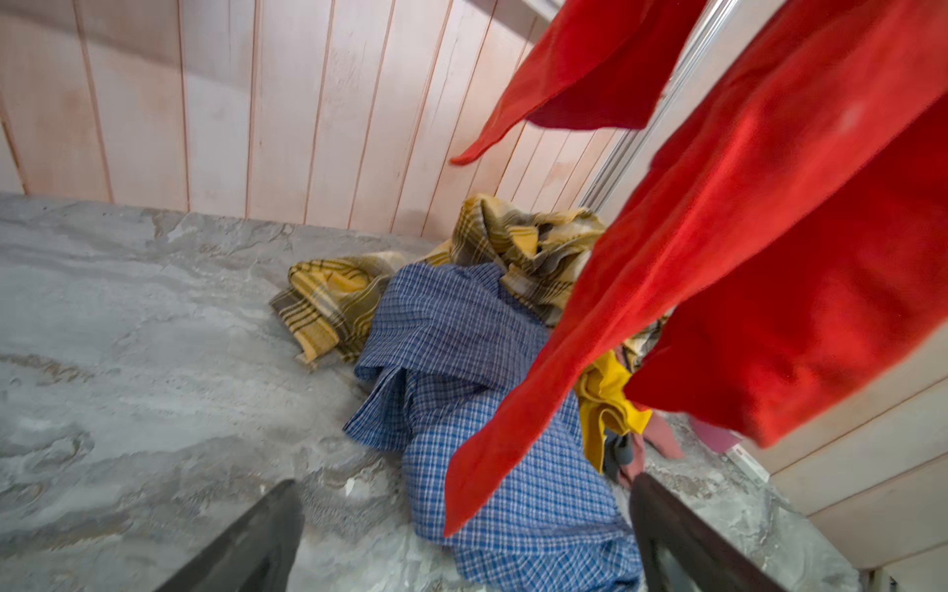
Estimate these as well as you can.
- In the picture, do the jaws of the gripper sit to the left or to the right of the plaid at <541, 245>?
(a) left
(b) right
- (a)
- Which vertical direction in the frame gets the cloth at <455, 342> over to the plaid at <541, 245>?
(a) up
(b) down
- (a)
